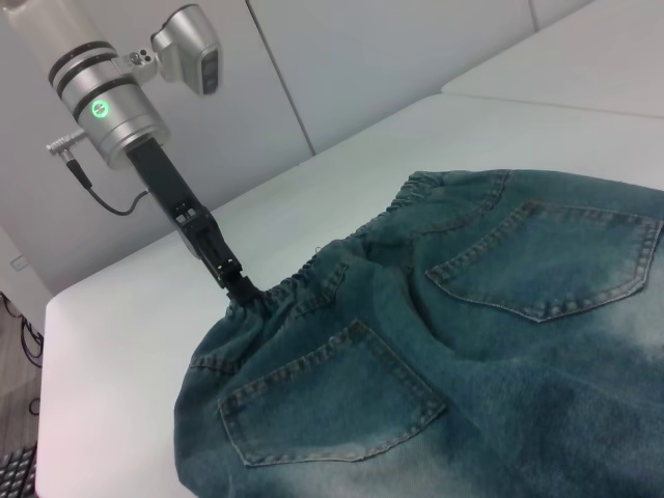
[request] Can you measure pixel (x=309, y=395) to pixel (x=496, y=310), in m? A rough figure will do. Answer in JSON.
[reply] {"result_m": 0.13}
[request] Less than 1.4 m between the lens and pixel (x=324, y=107)? Answer in JSON.
[reply] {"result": true}
[request] I want to know how far pixel (x=496, y=310) is from the camera. Give it in m. A rough figure will do. Answer in JSON.
[reply] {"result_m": 0.41}
[request] How far does pixel (x=315, y=393) sit from pixel (x=269, y=197), in m? A rough figure will do. Answer in JSON.
[reply] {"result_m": 0.44}
